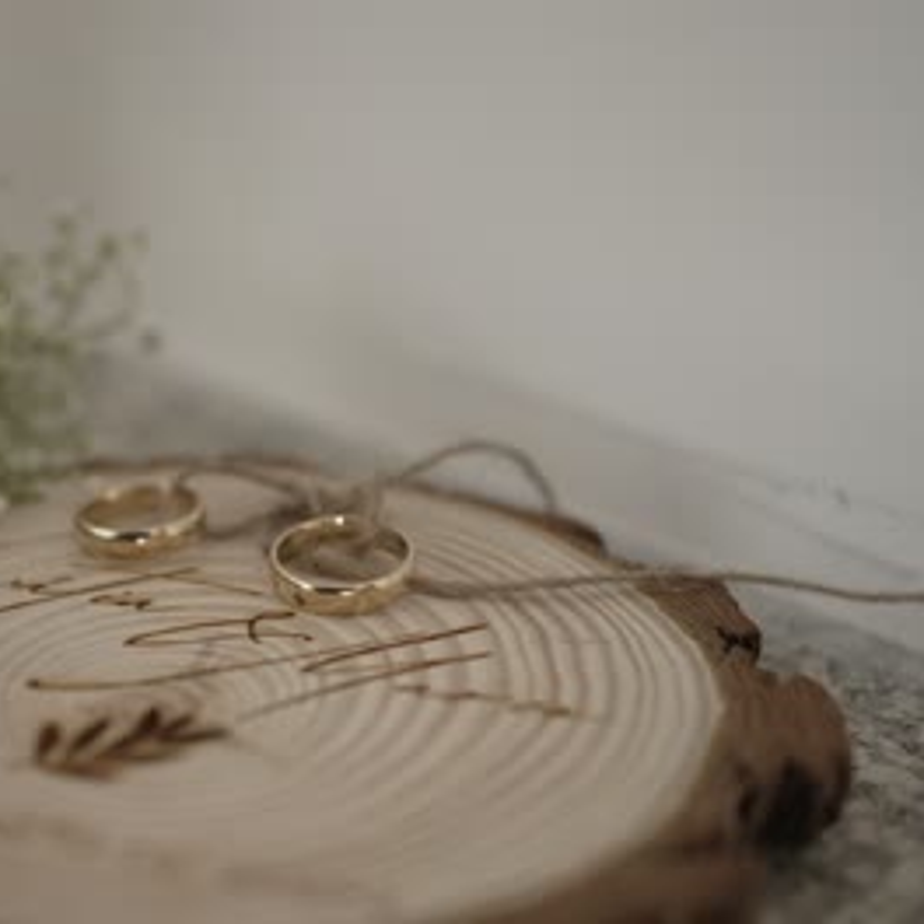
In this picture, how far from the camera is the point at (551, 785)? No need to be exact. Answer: 0.32 metres
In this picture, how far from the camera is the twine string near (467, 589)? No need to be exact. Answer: 0.37 metres
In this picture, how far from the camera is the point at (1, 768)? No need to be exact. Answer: 0.33 metres
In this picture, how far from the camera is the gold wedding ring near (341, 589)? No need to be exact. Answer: 0.36 metres
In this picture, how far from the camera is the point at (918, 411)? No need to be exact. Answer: 0.39 metres
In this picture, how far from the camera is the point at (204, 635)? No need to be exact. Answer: 0.36 metres
